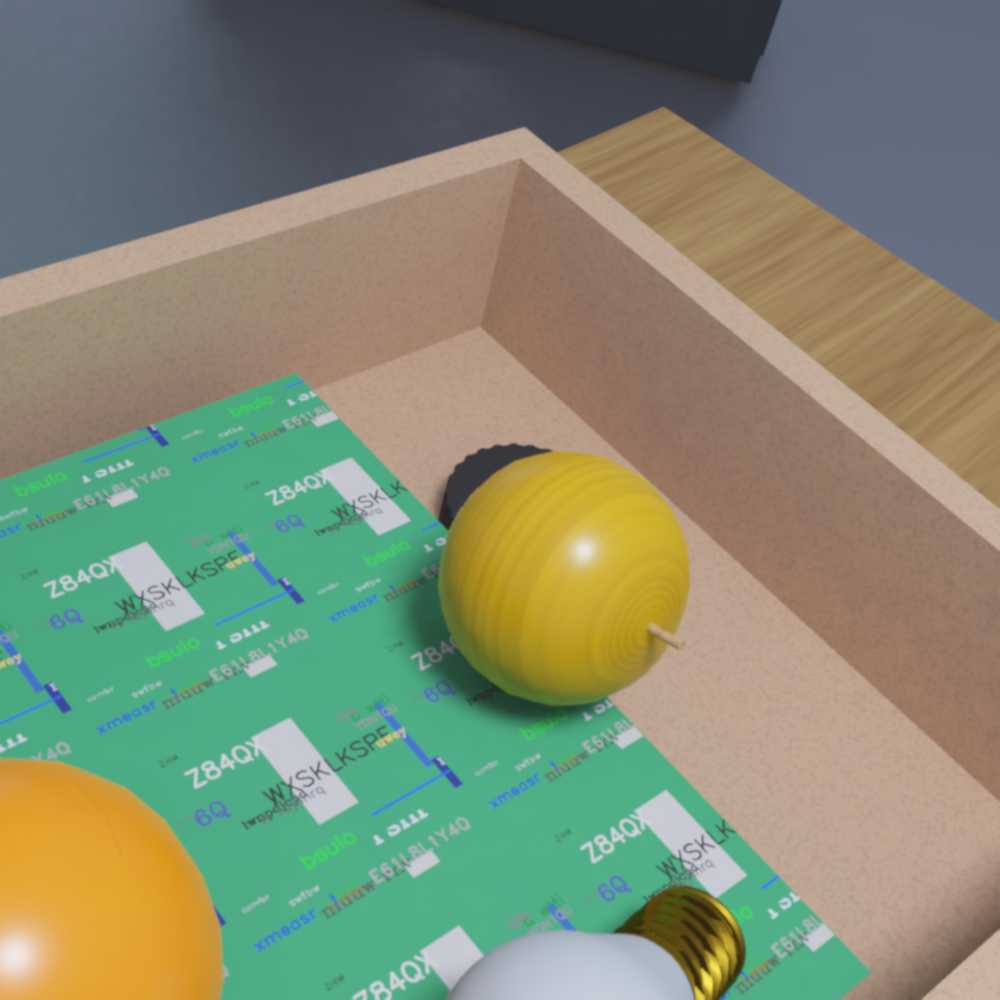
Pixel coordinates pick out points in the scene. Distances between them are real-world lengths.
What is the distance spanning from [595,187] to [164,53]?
1432 millimetres

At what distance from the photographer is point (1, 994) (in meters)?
0.239

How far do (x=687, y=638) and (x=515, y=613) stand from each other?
0.405 ft

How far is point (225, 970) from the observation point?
0.328 m

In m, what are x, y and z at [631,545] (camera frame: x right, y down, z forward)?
(0.031, 0.011, 0.358)

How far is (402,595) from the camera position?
41.2 centimetres

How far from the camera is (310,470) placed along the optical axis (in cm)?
43.9

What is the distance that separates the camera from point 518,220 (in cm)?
51.6

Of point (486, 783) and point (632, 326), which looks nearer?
point (486, 783)

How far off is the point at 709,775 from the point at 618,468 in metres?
0.107

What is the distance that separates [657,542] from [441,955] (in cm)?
10.7

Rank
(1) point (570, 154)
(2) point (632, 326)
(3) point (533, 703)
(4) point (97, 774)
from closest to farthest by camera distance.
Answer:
1. (4) point (97, 774)
2. (3) point (533, 703)
3. (2) point (632, 326)
4. (1) point (570, 154)

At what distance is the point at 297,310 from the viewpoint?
18.85 inches

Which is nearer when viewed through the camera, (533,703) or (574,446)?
(533,703)

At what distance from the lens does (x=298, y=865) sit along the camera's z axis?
34.9 centimetres

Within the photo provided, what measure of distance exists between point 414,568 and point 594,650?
0.079 meters

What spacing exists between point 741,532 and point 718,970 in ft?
0.617

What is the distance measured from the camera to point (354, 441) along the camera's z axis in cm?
45.1

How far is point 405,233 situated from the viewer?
489mm

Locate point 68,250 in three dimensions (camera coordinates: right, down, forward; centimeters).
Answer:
(-42.7, -24.7, 150.9)

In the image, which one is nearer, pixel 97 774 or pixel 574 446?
pixel 97 774

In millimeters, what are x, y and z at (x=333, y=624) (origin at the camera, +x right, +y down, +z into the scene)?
(-44, 33, 400)

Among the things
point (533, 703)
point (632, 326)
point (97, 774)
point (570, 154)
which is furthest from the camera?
point (570, 154)
